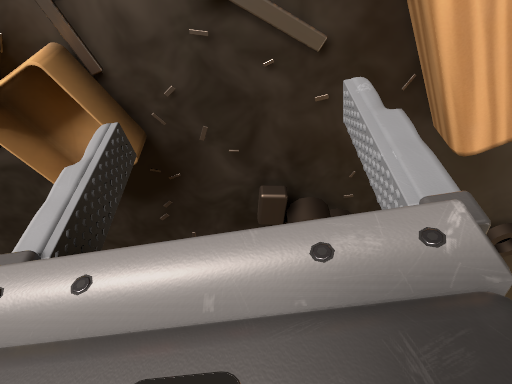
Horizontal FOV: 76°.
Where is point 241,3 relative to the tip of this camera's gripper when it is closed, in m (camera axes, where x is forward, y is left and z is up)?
(0.140, 0.002, 0.135)

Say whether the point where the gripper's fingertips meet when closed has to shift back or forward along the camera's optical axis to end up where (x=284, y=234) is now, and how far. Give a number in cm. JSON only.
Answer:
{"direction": "back", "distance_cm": 8.2}

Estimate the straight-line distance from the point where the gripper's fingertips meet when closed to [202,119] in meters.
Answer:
0.239

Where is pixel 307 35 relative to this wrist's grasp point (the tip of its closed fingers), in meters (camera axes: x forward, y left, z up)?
(0.160, -0.060, 0.116)

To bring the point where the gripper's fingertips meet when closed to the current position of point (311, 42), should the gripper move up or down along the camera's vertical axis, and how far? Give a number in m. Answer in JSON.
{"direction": "up", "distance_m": 0.111}

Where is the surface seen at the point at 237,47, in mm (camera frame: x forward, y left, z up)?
(323, 18, 143)

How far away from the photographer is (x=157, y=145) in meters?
0.403

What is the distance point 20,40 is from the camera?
31.4 cm

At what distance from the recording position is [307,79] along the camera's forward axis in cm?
34.8

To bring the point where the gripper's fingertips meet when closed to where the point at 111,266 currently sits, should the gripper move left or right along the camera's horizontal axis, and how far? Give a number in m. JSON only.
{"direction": "left", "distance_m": 0.020}

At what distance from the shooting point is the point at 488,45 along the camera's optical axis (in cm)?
25.3

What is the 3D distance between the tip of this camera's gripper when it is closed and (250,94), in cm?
22.0

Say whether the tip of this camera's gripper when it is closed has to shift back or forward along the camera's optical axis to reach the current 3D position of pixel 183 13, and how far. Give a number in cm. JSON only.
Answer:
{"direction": "forward", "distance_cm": 15.0}

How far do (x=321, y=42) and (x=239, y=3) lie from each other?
8.5cm

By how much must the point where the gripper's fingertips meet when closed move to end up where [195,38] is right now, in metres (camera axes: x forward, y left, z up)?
(0.166, 0.047, 0.115)

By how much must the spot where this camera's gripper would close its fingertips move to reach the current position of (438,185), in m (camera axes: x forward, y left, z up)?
(-0.064, -0.059, -0.031)

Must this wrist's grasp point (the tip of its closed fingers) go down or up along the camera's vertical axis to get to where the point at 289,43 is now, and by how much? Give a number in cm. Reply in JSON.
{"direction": "up", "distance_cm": 11.3}

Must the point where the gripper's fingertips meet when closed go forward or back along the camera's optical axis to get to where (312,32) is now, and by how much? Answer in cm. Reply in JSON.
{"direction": "forward", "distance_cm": 15.9}

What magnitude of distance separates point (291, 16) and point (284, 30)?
0.043 feet
